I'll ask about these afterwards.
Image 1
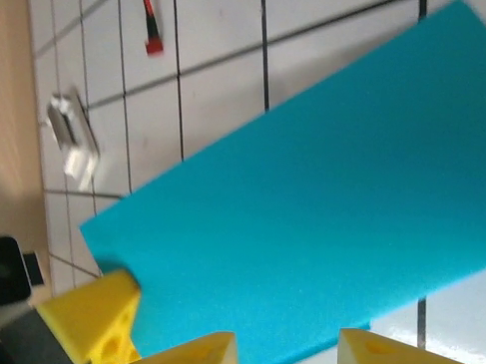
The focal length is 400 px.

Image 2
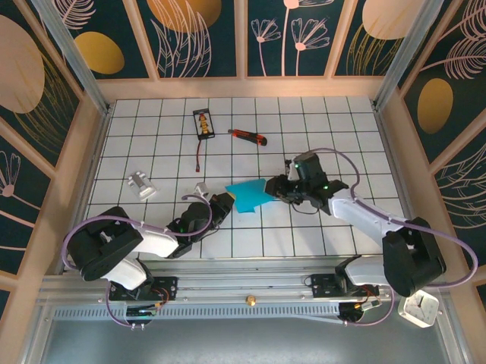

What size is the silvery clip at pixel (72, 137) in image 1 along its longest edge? 4.5 inches
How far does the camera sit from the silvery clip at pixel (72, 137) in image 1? 17.8 inches
